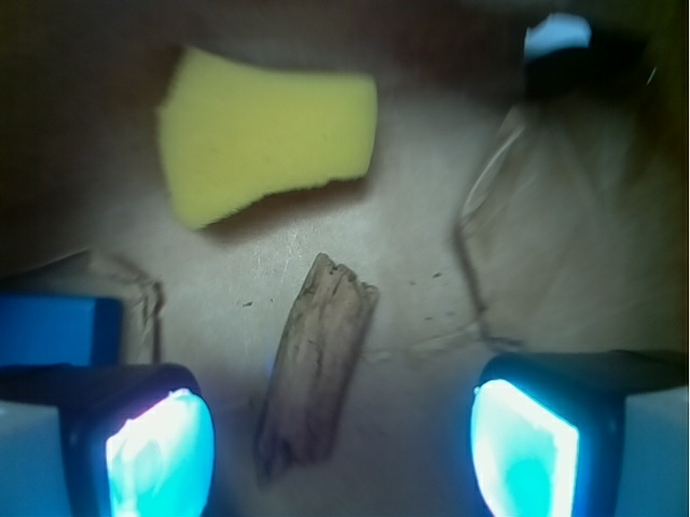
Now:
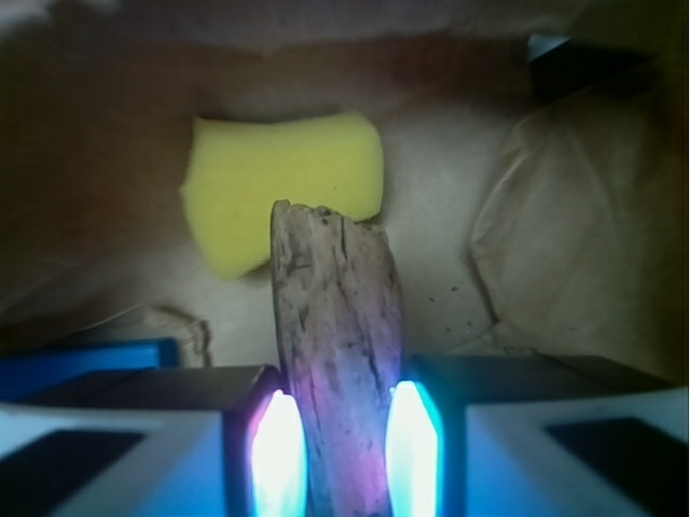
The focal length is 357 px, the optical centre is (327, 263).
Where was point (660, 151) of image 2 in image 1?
[647, 153]
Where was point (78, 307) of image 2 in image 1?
[19, 250]
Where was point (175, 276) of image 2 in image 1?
[135, 229]
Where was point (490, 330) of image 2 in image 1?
[475, 320]
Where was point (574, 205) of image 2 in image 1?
[561, 202]
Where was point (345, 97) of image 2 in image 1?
[344, 65]
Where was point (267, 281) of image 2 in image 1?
[237, 248]
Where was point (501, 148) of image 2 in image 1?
[493, 139]
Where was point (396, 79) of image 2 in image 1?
[396, 56]
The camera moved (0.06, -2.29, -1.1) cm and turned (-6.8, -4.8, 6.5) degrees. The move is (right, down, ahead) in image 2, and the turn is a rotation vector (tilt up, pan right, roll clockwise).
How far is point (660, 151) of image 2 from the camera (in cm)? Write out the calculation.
Match in image 1: (647, 153)
Lens distortion: too large to triangulate
Estimated depth ≈ 9.8 cm
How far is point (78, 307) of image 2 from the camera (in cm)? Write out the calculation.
Match in image 1: (19, 250)
Lens distortion: too large to triangulate
Estimated depth ≈ 12.6 cm
